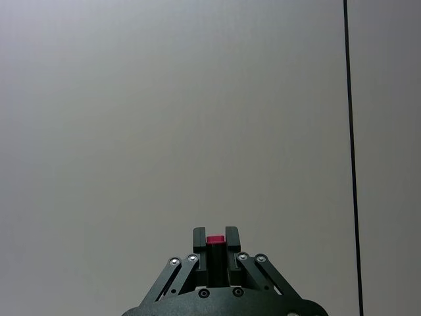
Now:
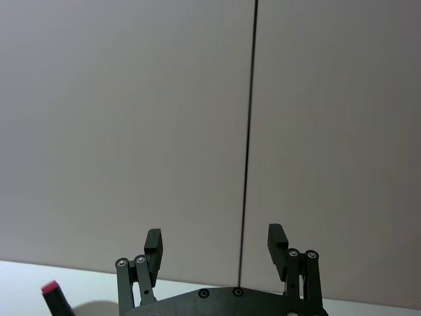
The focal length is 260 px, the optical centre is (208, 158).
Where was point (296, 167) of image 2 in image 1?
out of view
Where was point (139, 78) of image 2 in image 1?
[225, 138]
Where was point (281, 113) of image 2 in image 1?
[393, 165]
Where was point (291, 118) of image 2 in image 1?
[407, 170]
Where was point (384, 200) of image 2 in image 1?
out of view
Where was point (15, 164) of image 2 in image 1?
[85, 236]
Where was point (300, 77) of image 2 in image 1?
[411, 123]
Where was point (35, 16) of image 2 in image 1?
[126, 90]
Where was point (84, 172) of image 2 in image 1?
[159, 244]
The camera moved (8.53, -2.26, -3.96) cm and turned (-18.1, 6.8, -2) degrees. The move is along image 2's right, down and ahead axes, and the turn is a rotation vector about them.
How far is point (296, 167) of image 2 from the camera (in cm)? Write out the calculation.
Same point in image 1: out of view, so can't triangulate
Estimated depth ≈ 37.7 cm
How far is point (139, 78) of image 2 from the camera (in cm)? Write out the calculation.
Same point in image 1: (225, 138)
Lens distortion: small
Corrected for the turn = (225, 138) rotated by (18.1, -6.8, 2) degrees = (196, 50)
Parallax in x = 196 − 139 = 57 px
Pixels from centre = 196 − 208 = -12 px
Depth = (focal length × move right − pixels from centre × move ahead) ÷ parallax = (260 × 8.53 − (-12) × (-3.96)) ÷ 57 = (2217.8 − 47.52) ÷ 57 = 2170.28 ÷ 57 = 38.1 cm
